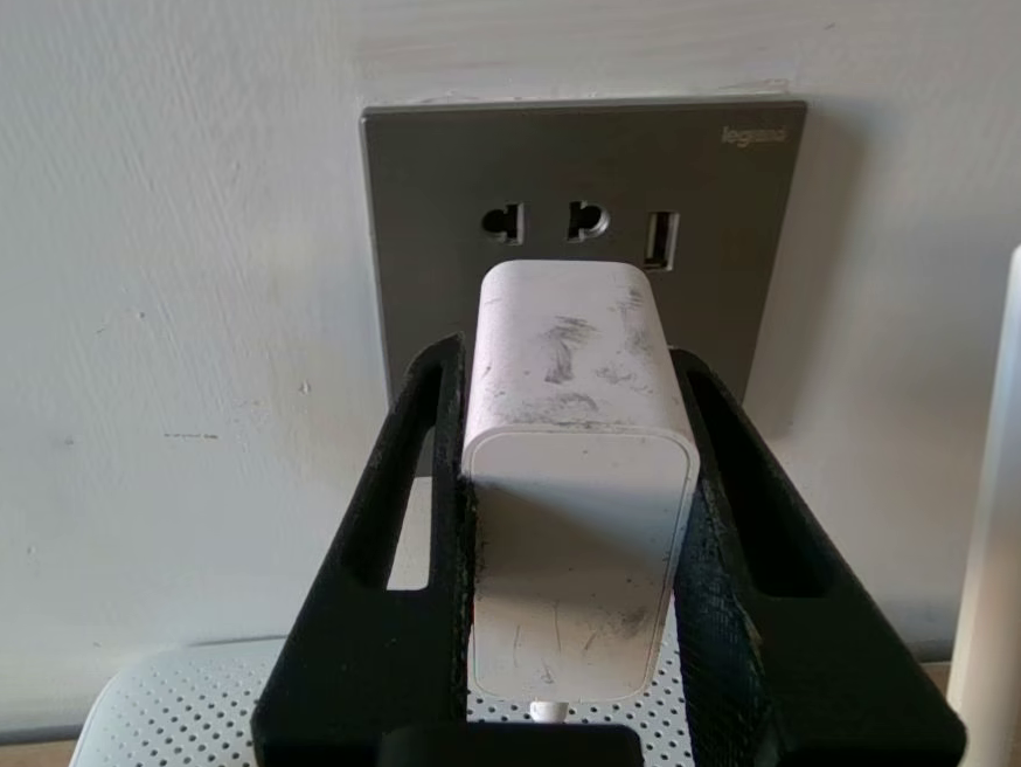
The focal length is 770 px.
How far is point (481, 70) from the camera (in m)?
0.149
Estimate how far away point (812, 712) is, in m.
0.066
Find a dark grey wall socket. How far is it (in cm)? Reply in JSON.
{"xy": [583, 165], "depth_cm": 15.2}
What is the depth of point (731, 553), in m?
0.084
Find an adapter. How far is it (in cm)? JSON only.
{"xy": [577, 479], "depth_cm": 9.4}
